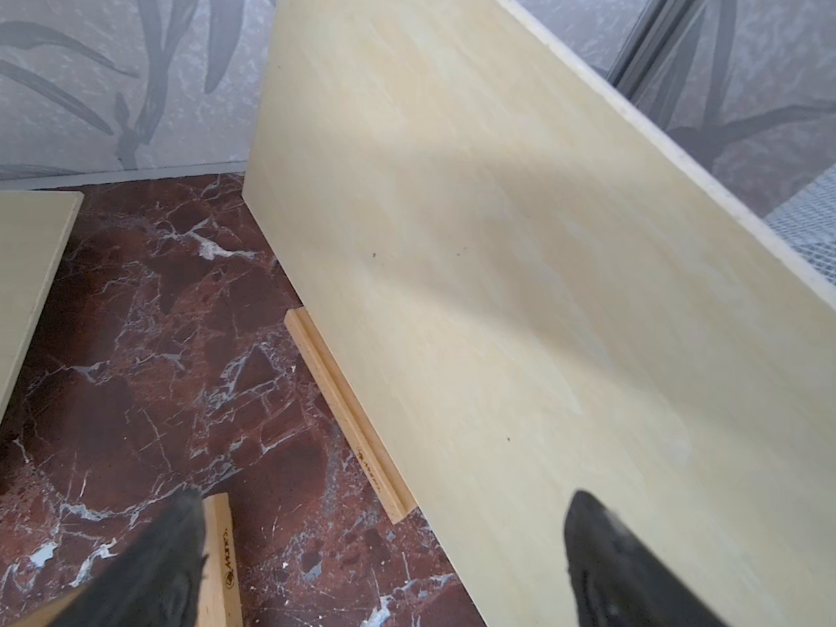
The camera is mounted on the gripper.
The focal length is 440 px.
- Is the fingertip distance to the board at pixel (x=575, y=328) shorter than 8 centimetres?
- No.
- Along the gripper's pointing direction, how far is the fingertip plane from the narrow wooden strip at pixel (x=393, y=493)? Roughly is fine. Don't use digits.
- Seventeen centimetres.
